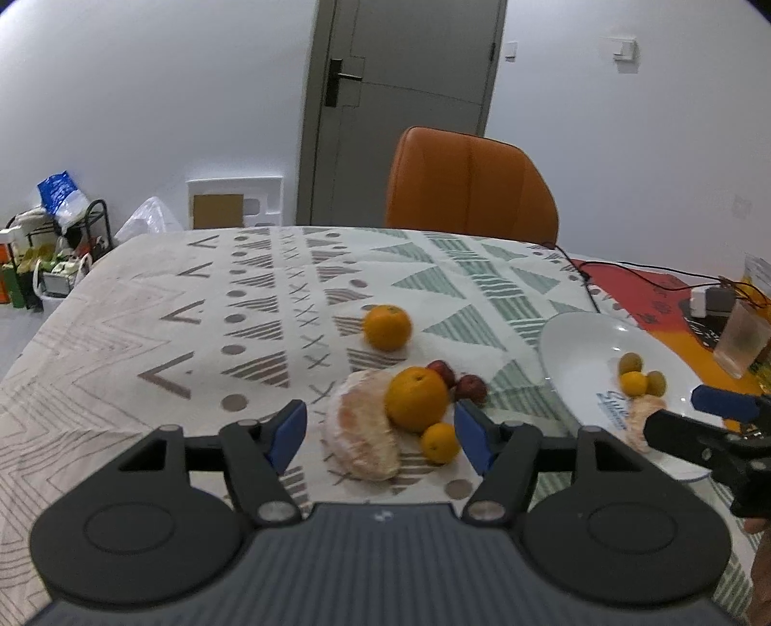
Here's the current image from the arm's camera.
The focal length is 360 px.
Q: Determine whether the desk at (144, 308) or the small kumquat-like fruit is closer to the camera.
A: small kumquat-like fruit
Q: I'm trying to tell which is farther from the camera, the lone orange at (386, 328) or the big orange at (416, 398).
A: lone orange
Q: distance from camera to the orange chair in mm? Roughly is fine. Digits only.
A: 795
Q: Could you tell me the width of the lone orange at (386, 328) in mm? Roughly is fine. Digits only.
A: 41
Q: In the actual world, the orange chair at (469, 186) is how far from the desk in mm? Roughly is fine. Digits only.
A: 738
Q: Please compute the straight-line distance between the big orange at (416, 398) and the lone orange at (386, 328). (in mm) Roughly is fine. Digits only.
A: 80
